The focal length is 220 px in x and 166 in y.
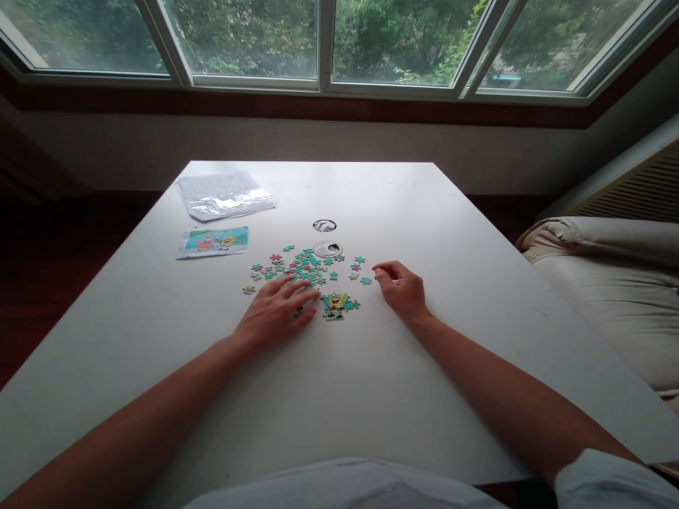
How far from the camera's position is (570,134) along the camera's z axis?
1.545 m

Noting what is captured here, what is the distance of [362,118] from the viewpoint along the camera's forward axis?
136.1 centimetres

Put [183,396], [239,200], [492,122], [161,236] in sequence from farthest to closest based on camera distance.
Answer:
[492,122]
[239,200]
[161,236]
[183,396]

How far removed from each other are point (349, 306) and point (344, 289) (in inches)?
1.77

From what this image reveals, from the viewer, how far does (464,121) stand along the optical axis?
4.724ft

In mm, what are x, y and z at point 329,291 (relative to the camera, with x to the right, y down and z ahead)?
(-21, 96, 424)

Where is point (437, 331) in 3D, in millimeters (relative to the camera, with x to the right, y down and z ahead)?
(142, 149, 330)

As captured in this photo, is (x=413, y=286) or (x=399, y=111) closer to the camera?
(x=413, y=286)

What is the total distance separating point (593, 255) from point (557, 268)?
15.3 centimetres

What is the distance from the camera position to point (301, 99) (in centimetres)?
121.7

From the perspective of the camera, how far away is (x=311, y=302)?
40.9cm

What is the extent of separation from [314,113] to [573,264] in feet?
5.803

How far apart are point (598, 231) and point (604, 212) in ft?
2.860

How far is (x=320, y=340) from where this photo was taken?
1.116ft

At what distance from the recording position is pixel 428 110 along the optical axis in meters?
1.305

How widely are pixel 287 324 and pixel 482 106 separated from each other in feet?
6.035

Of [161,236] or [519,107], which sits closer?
[161,236]

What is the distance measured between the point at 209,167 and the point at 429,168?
79.4 cm

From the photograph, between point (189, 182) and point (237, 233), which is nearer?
point (237, 233)

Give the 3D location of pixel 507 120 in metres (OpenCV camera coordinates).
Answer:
(1.049, -1.115, 1.430)

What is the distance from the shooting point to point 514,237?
2363 mm

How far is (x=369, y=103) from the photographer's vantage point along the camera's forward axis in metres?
1.256

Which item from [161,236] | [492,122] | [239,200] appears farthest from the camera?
[492,122]
